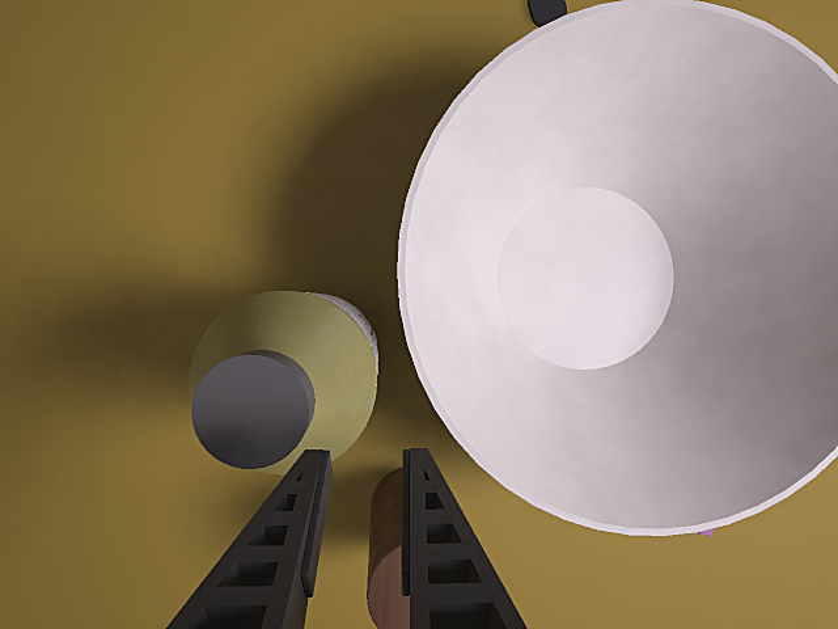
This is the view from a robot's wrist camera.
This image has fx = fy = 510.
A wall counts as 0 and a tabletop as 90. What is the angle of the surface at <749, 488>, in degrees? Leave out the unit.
33
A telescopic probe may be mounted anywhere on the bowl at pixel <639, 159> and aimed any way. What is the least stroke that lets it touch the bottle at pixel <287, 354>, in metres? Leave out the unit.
0.013
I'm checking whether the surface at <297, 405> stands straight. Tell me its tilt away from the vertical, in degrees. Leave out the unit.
90
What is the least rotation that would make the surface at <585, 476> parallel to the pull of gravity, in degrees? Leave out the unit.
34
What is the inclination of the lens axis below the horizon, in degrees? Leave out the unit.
85
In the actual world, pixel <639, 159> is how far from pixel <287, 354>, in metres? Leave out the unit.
0.214
